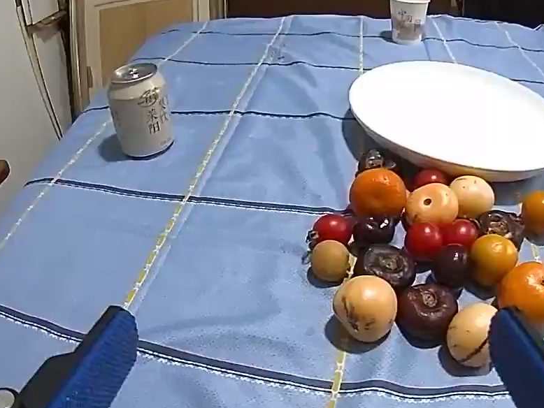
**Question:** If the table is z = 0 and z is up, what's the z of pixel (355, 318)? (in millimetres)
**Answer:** 22 mm

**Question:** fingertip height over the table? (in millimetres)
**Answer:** 127 mm

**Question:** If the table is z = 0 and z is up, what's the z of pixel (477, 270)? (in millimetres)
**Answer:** 15 mm

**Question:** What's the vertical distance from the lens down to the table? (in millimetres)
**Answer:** 232 mm

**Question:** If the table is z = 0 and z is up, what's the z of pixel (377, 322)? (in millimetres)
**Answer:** 20 mm

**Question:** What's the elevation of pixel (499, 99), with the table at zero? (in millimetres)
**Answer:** 23 mm

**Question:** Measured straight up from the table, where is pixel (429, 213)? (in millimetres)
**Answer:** 23 mm

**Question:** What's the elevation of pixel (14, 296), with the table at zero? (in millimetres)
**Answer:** 0 mm

